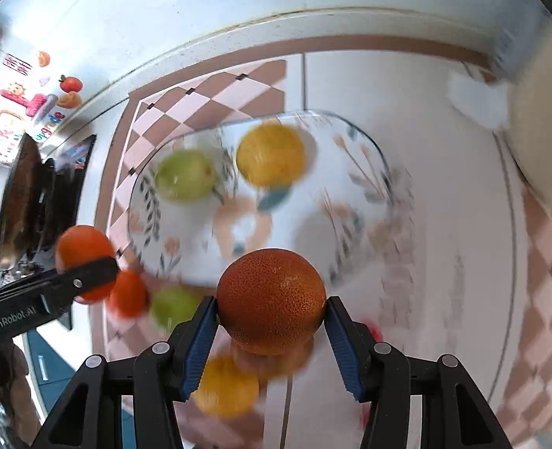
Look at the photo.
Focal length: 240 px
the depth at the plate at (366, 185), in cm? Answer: 19.0 centimeters
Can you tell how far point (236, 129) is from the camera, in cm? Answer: 22.9 centimeters
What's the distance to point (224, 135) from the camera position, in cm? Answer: 23.4 centimeters
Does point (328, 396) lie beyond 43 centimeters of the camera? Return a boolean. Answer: false
